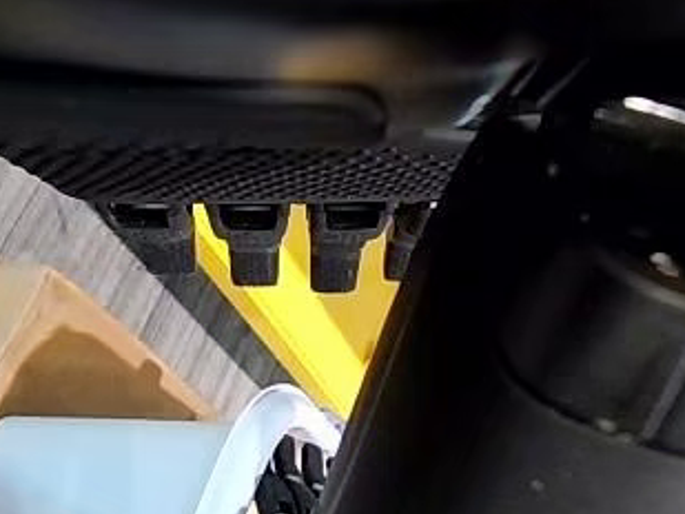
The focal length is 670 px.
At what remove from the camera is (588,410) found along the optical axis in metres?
0.052

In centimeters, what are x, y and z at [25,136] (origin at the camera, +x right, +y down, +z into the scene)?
(-2.9, -1.1, 6.2)

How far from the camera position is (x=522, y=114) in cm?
5.9

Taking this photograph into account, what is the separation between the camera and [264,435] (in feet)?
1.233

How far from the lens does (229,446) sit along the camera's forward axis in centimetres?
36.8

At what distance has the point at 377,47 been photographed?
0.051 metres

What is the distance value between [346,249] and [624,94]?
0.104 meters

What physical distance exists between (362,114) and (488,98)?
10 mm

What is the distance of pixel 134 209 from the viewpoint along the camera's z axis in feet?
0.407

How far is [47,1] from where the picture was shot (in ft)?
0.154

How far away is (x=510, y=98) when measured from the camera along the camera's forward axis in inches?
2.26

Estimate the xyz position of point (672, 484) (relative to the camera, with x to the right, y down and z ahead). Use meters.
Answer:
(0.027, 0.018, 0.054)

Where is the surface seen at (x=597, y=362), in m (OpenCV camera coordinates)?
(0.019, 0.008, 0.051)

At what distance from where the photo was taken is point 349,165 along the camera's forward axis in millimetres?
82

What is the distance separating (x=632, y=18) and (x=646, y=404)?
28 millimetres
